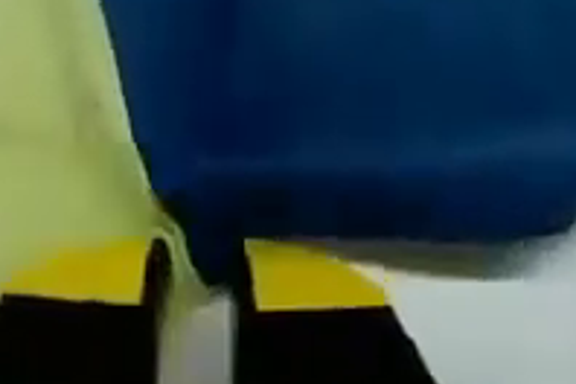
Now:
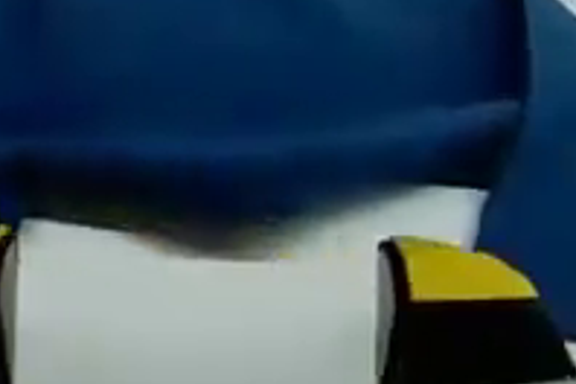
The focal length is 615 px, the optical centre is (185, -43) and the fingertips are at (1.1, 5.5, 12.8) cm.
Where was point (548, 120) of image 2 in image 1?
out of view
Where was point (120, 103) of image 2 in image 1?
[342, 82]
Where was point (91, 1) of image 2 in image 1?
out of view
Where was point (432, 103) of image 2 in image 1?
out of view
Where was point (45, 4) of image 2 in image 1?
out of view
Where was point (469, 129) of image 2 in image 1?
out of view
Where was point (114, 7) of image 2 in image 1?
out of view
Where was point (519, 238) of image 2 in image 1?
out of view
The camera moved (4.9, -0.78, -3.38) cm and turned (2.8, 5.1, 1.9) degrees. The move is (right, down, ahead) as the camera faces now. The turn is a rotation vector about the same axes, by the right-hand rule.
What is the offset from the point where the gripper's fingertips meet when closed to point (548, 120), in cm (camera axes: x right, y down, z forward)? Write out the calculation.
Same point in image 1: out of view, so can't triangulate
Estimated depth ≈ 15.1 cm
Right of the camera ≈ 10.5 cm
Down from the camera ≈ 4.7 cm
Offset = (right, down, depth) - fingertips = (10.5, 4.7, 15.1) - (1.1, 5.5, 12.8) = (9.4, -0.8, 2.3) cm
If I closed now, would that point be between the fingertips? no
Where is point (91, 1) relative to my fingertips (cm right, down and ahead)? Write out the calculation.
Same point in image 1: out of view, so can't triangulate
Estimated depth ≈ 20.0 cm
Right of the camera = (x - centre x) * depth / focal length = (91 - 185) * 20.0 / 615 = -3.1 cm
Down from the camera = (y - centre y) * depth / focal length = (1 - (-43)) * 20.0 / 615 = 1.4 cm
Offset = (right, down, depth) - fingertips = (-3.1, 1.4, 20.0) - (1.1, 5.5, 12.8) = (-4.2, -4.1, 7.2) cm
If I closed now, would that point be between the fingertips? no
